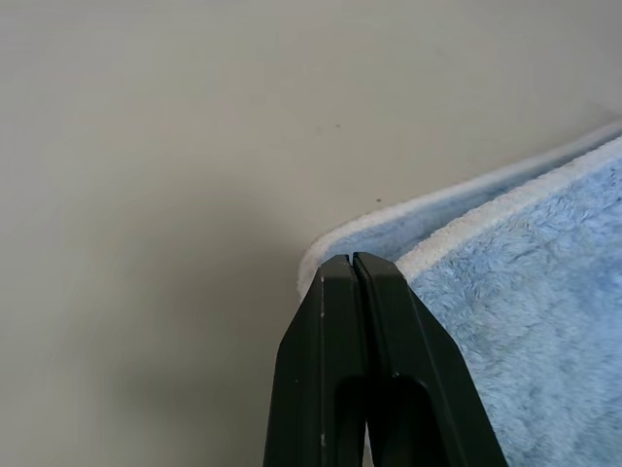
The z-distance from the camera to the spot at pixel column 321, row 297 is 7.0 centimeters.
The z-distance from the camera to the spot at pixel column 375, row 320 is 6.6 centimeters.
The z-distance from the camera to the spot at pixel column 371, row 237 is 11.5 centimeters.
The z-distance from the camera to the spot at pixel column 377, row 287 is 7.3 centimeters.
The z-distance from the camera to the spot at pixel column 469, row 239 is 10.8 centimeters.
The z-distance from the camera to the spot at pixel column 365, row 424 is 6.3 centimeters.
